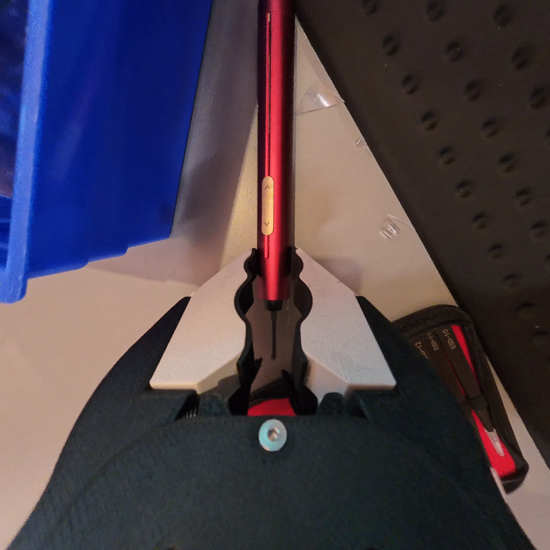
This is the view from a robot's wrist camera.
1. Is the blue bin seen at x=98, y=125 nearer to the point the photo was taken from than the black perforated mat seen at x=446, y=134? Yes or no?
yes
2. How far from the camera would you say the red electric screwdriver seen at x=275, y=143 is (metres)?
0.126 m
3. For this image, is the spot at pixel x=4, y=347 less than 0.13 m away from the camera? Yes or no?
no
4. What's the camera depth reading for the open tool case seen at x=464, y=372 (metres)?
0.161 m
